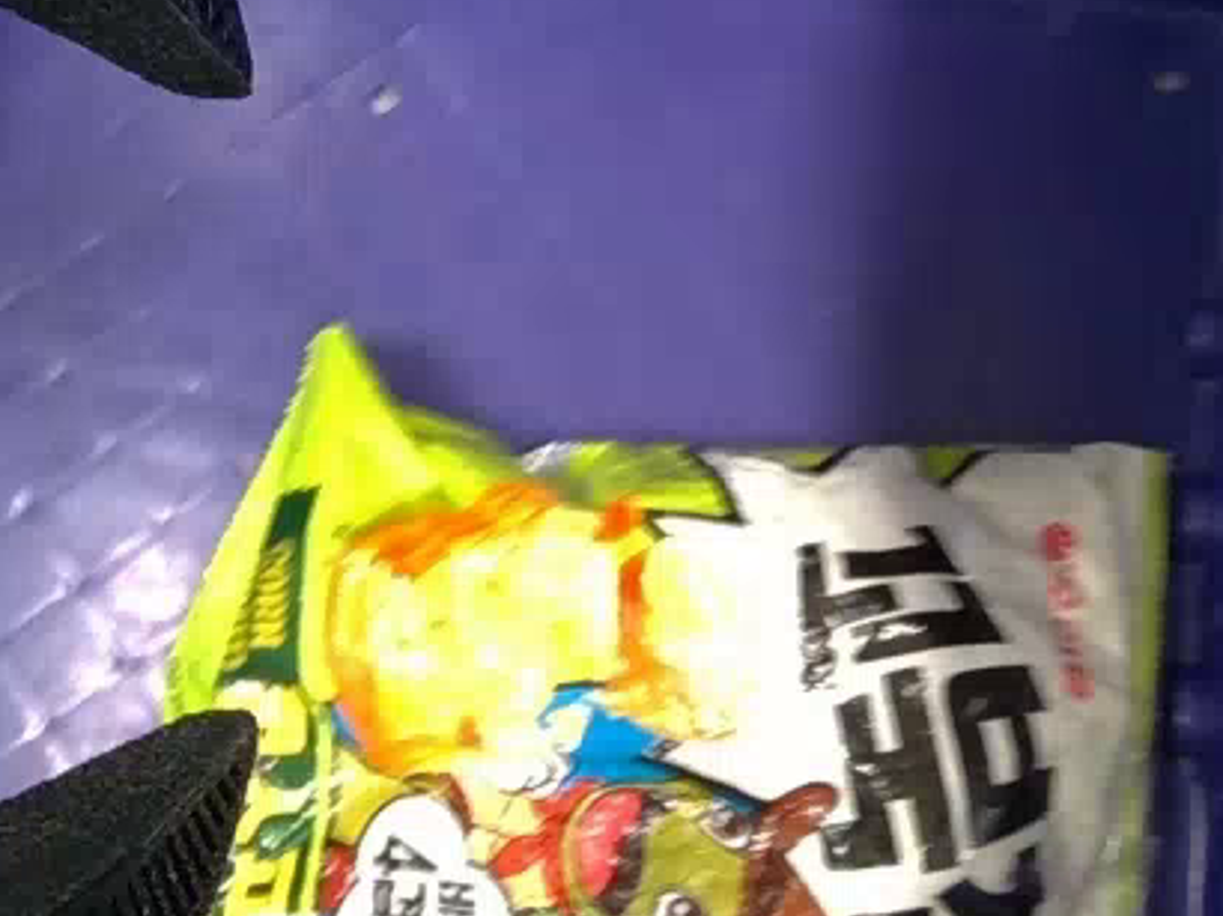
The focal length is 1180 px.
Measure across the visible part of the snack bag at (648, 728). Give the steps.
Actual span ≈ 23.1 cm
Opposite edges: (175, 661), (1141, 798)
Span in the image = sqrt((1141 - 175)^2 + (798 - 661)^2) = 976 px
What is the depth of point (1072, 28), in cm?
34.6
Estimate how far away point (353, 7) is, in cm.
34.6
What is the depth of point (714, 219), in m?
0.334
